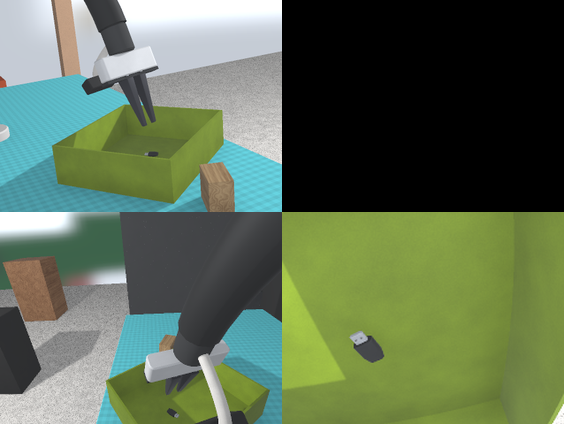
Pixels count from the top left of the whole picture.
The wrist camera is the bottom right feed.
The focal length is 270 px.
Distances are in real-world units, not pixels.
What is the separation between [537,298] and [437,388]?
10.8 cm

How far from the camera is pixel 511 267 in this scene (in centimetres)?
13.9

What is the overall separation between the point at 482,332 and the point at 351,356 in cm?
8.3

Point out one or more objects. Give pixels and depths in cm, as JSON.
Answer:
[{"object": "plug", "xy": [367, 346], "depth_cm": 14.9}, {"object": "bin", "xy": [387, 266], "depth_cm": 12.6}]

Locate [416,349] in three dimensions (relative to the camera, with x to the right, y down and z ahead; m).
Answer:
(-0.004, 0.019, 0.166)

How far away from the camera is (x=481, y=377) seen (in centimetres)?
19.9

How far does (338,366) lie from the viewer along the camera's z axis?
16.5 centimetres

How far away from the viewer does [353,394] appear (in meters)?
0.188

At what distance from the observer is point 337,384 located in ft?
0.581

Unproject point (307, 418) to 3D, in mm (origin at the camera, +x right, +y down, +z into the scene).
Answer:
(-97, 88, 203)

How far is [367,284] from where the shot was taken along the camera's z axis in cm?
13.0

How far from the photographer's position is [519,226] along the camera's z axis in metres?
0.117

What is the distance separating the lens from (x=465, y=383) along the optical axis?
0.200 meters
